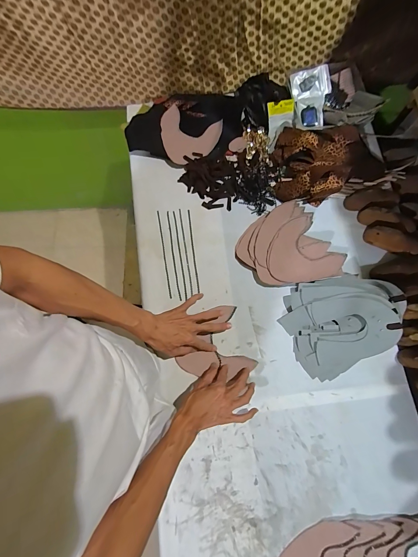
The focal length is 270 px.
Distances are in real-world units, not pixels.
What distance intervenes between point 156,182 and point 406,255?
65.9 centimetres

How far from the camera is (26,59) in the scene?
2.505 ft

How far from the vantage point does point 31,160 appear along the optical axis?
1.201 m

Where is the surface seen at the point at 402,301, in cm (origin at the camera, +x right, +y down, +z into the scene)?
(40.9, 4.9, 56.5)

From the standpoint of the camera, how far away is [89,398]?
300 mm

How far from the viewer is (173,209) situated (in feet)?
2.309

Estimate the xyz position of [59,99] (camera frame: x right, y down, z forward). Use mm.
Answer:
(-486, -584, 871)

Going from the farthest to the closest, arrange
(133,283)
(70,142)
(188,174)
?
1. (133,283)
2. (70,142)
3. (188,174)

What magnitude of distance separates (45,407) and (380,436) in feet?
2.160

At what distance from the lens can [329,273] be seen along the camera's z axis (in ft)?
2.064

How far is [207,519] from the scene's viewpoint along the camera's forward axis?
1.786ft

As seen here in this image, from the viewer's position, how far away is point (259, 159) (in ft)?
2.329

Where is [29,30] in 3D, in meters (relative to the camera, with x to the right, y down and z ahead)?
(-0.464, -0.640, 0.690)

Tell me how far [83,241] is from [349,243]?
4.626 feet

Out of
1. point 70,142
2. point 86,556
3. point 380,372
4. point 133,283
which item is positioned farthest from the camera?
point 133,283

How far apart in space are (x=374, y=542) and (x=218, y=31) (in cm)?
123.0

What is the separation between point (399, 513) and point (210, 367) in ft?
1.560

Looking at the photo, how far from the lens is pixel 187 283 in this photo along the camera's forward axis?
2.183 ft

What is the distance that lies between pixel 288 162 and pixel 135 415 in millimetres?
646

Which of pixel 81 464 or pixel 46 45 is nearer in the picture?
pixel 81 464

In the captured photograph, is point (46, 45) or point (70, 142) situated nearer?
point (46, 45)

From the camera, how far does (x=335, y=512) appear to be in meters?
0.547

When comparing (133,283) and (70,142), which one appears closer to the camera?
(70,142)
